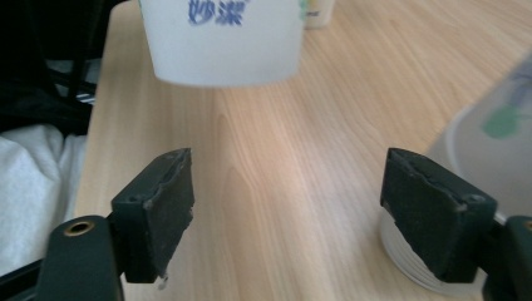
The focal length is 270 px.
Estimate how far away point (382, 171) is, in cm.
21.4
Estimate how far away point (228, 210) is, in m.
0.20
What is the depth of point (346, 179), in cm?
21.1
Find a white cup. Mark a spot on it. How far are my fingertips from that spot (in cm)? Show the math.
Where the fingertips would meet: pixel (287, 166), depth ≈ 11.2 cm
White cup: pixel (223, 43), depth ≈ 7.8 cm
Ahead = object depth - fingertip depth = 7.8 - 11.2 = -3.4 cm
Right of the fingertips ≈ -2.1 cm
Down from the fingertips ≈ -3.7 cm
Distance = √(ahead² + right² + down²) = √((-3.4)² + (-2.1)² + (-3.7)²) = 5.4 cm
